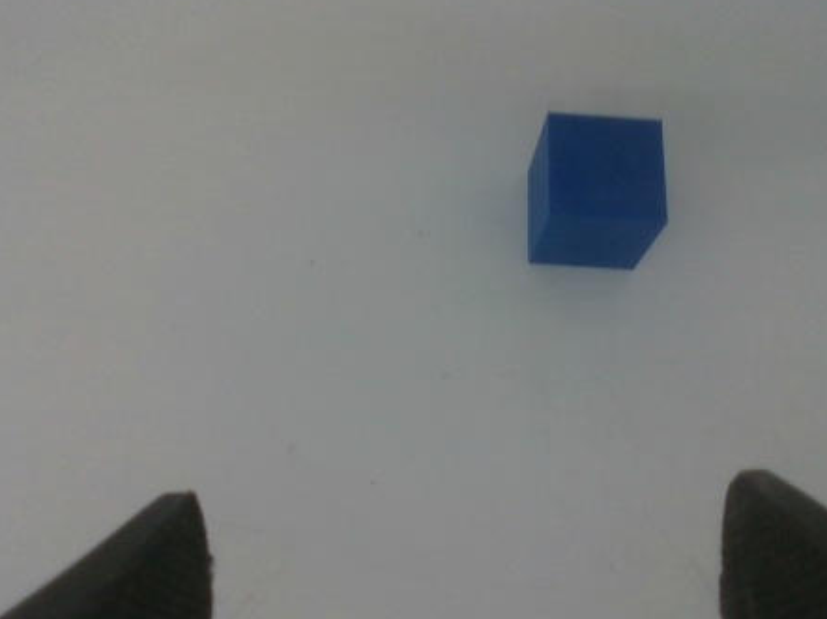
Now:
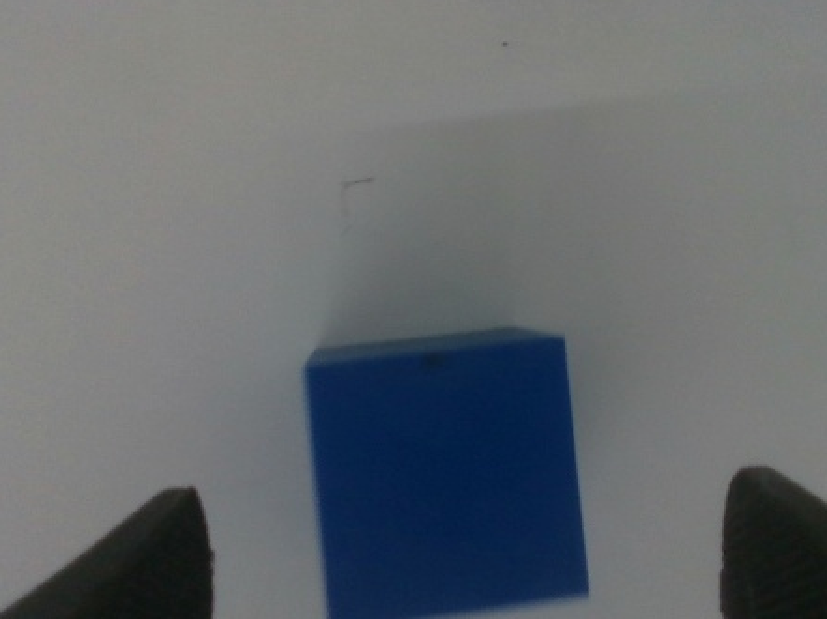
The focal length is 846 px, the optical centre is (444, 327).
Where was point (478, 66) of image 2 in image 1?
[613, 89]
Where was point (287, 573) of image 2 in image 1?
[487, 300]
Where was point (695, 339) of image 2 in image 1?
[719, 228]
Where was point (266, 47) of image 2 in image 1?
[513, 68]
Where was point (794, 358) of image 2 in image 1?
[776, 247]
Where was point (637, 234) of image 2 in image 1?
[690, 174]
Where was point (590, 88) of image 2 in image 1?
[669, 106]
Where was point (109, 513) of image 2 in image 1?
[403, 253]
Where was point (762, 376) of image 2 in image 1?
[757, 253]
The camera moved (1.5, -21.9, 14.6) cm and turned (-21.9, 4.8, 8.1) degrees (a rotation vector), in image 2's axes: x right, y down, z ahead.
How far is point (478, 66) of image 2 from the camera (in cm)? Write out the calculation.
Same point in image 1: (613, 89)
Lens distortion: small
Corrected for the turn = (613, 89) rotated by (21.9, -4.8, -8.1) degrees = (500, -340)
Disparity in y = -340 - 66 = -406 px
Pixels from centre = -340 - 327 = -667 px
Depth = (focal length · move down - pixels from centre · move ahead) / disparity = (846 · (-21.9) - (-667) · 14.6) / (-406) = (-18527.4 - (-9738.2)) / (-406) = -8789.2 / (-406) = 21.6 cm
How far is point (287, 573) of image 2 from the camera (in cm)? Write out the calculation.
Same point in image 1: (487, 300)
Lens distortion: small
Corrected for the turn = (487, 300) rotated by (21.9, -4.8, -8.1) degrees = (387, -45)
Disparity in y = -45 - 573 = -618 px
Pixels from centre = -45 - 327 = -372 px
Depth = (focal length · move down - pixels from centre · move ahead) / disparity = (846 · (-21.9) - (-372) · 14.6) / (-618) = (-18527.4 - (-5431.2)) / (-618) = -13096.2 / (-618) = 21.2 cm
